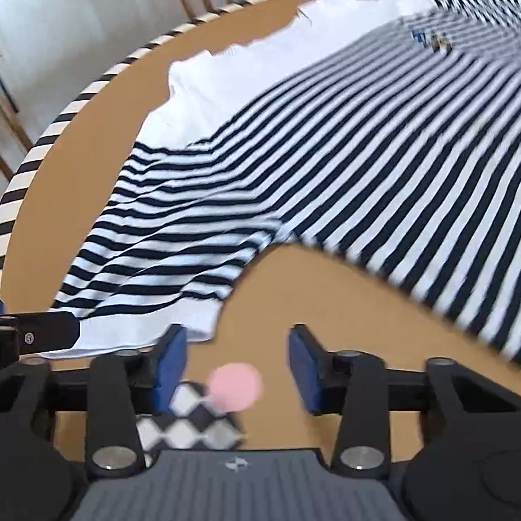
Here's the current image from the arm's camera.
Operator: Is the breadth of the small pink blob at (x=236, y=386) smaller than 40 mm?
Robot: Yes.
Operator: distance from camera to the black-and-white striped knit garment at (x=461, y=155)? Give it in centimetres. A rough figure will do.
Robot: 27 cm.
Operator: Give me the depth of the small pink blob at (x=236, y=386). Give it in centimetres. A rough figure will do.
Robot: 20 cm.
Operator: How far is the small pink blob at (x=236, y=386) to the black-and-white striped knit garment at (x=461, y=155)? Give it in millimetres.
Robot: 216 mm.
